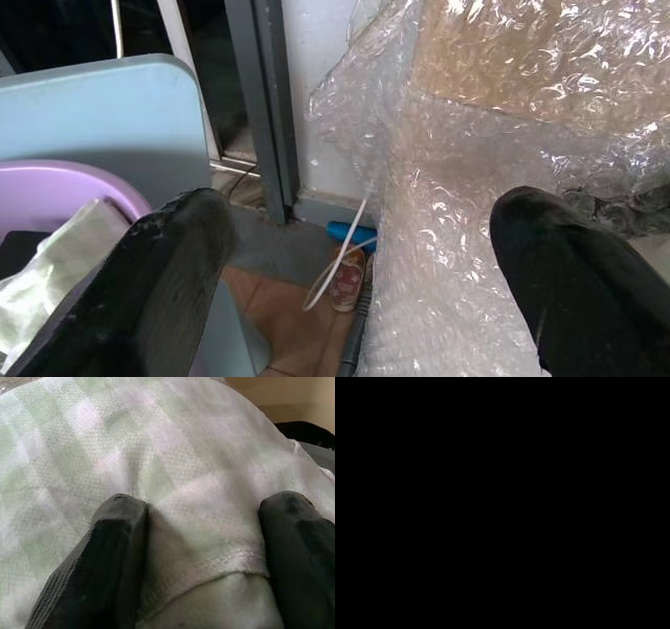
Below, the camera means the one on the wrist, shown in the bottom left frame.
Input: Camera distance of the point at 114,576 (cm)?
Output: 6.4
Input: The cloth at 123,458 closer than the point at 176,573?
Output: no
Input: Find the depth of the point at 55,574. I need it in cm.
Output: 6.8
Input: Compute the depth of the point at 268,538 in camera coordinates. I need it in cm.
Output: 8.8
